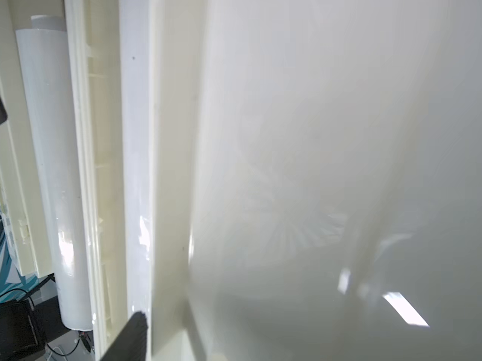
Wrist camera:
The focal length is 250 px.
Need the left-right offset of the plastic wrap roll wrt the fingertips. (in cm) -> From here, 14.1 cm left.
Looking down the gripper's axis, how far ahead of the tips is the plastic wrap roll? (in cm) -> Close to 17.8 cm.
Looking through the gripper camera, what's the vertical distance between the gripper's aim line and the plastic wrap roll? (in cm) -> 8.9 cm up in the wrist view.
